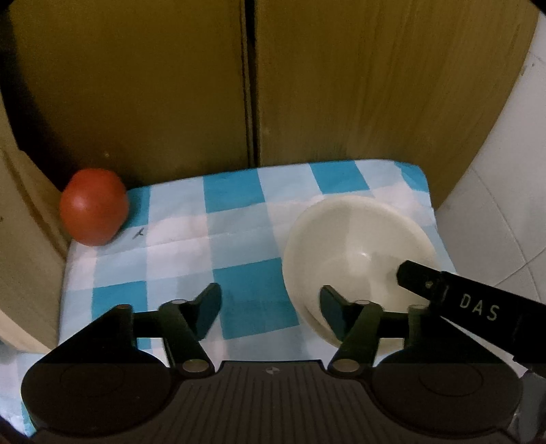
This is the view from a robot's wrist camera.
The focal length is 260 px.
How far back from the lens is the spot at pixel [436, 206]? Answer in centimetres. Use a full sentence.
The spot at pixel [436, 206] has a depth from the camera of 43.9 centimetres.
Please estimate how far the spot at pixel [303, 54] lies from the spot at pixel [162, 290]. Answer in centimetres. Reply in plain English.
Straight-line distance, the spot at pixel [303, 54] to the spot at pixel [162, 290]: 21.7 centimetres.
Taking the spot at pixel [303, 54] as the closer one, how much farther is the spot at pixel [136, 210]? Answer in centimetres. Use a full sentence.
The depth gap between the spot at pixel [303, 54] and the farther spot at pixel [136, 210] is 5.7 centimetres.
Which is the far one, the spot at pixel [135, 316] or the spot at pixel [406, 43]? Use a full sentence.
For the spot at pixel [135, 316] versus the spot at pixel [406, 43], the deeper object is the spot at pixel [406, 43].
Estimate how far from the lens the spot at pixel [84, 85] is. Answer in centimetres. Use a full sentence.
In this image, the depth of the spot at pixel [84, 85] is roughly 13.7 centimetres.
